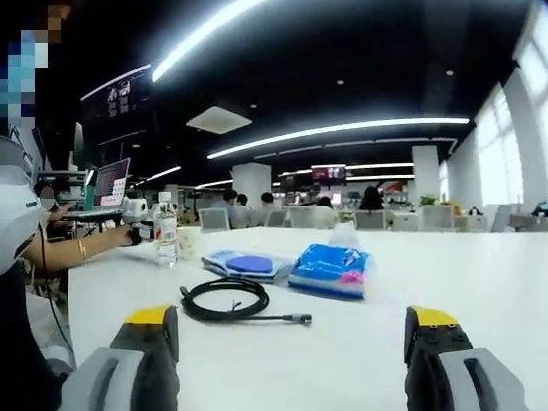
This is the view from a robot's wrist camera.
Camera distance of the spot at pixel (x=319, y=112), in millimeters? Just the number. 3638
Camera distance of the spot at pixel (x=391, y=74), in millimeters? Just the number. 2242
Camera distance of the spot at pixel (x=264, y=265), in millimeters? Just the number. 434
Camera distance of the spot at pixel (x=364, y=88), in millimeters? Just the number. 2729
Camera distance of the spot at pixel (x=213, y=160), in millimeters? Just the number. 5074
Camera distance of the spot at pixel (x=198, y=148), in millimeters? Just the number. 5012
